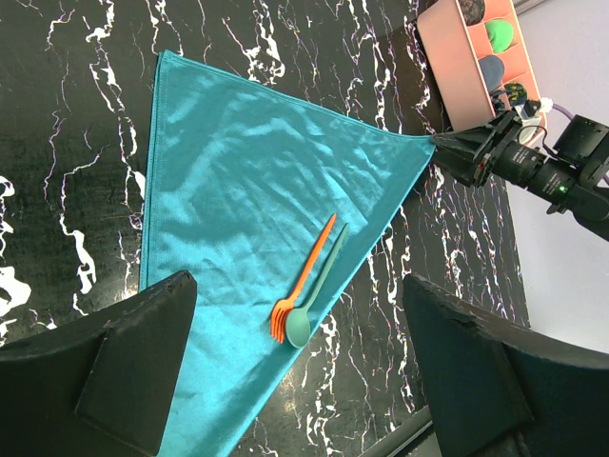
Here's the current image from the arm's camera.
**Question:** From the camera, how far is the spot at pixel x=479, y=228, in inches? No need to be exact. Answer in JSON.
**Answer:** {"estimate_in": 28}

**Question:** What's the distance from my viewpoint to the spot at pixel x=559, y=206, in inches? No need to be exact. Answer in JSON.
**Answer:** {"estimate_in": 20}

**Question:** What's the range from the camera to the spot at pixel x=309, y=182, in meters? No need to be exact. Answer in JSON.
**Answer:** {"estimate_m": 0.46}

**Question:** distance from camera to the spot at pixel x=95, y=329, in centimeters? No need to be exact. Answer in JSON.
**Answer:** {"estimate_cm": 8}

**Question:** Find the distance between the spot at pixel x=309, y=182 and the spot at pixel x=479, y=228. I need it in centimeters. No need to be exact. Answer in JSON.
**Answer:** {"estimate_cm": 42}

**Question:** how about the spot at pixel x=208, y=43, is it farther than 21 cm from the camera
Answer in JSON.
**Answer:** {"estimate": true}

